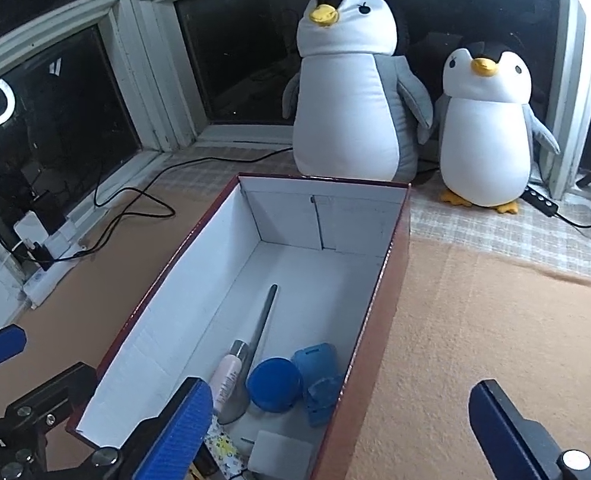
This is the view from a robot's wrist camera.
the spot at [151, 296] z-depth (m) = 0.296
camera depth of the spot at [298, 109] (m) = 0.484
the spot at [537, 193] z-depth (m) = 0.429
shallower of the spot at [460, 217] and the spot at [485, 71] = spot at [485, 71]
